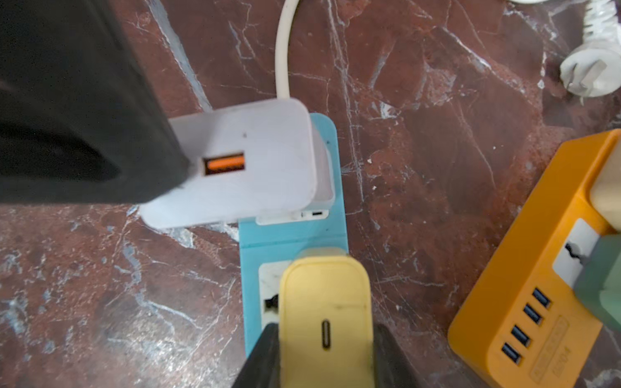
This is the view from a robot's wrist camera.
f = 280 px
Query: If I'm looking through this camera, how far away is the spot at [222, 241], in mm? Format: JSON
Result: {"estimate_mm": 155}
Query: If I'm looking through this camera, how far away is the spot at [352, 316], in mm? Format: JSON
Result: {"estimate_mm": 84}
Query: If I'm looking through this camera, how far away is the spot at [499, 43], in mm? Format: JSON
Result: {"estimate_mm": 188}
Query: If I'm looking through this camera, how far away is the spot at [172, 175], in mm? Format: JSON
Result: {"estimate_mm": 70}
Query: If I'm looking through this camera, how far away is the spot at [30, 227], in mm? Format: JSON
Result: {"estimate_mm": 145}
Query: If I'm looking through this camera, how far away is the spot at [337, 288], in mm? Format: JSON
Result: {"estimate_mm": 85}
